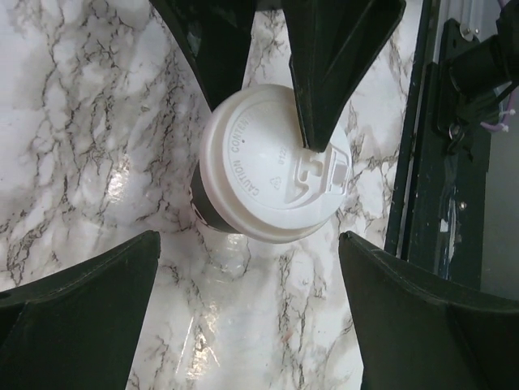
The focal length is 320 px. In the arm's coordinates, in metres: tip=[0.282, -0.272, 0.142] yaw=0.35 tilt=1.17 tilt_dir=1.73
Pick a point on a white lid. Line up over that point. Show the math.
White lid: at (272, 188)
Where the gripper would land: (193, 256)
Offset right in the picture ~ 0.014 m
Offset up in the picture ~ 0.026 m
Picture right, in the arm's axes = (cos(yaw), sin(yaw)) = (cos(0.35), sin(0.35)) = (0.939, 0.343)
Picture up, in the arm's axes = (-sin(yaw), cos(yaw)) = (-0.343, 0.939)
Move = offset right * picture right + offset up * picture up = 0.014 * (0.939, 0.343) + 0.026 * (-0.343, 0.939) = (0.004, 0.029) m
Target = tip + move = (0.282, -0.272) + (0.004, 0.029) = (0.286, -0.243) m
Length of the move = sqrt(0.004**2 + 0.029**2) = 0.029 m
Lined up already (within 0.02 m)? 0.029 >= 0.02, so no
